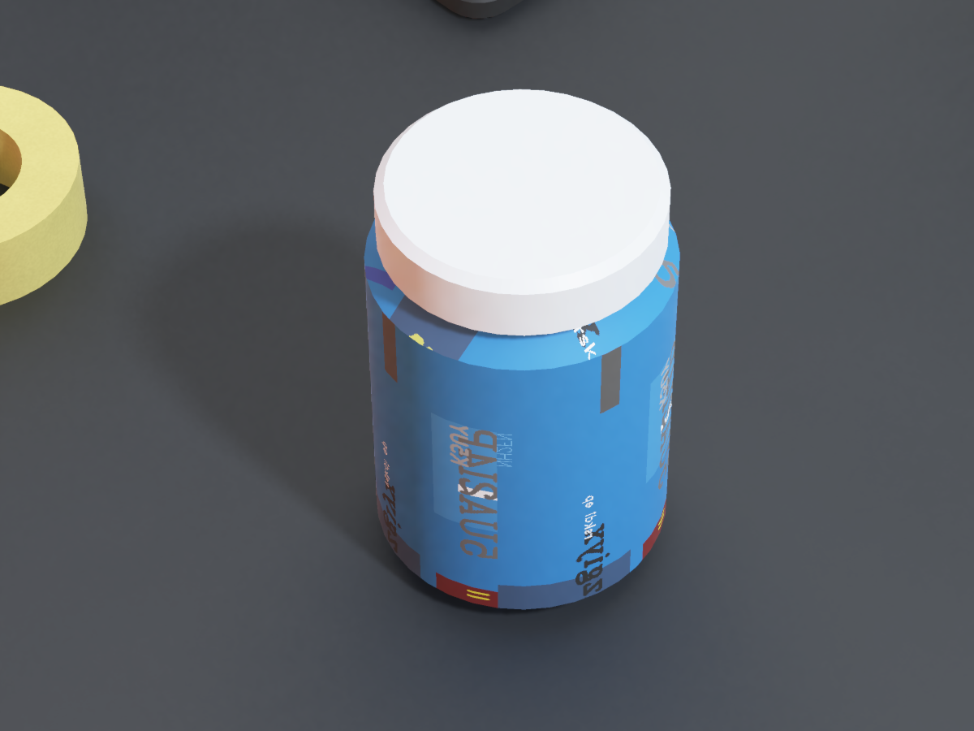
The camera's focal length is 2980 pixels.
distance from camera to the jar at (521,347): 56.9 cm.
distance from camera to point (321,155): 72.7 cm.
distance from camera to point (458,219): 56.9 cm.
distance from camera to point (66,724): 61.0 cm.
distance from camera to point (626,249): 56.4 cm.
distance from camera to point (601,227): 56.7 cm.
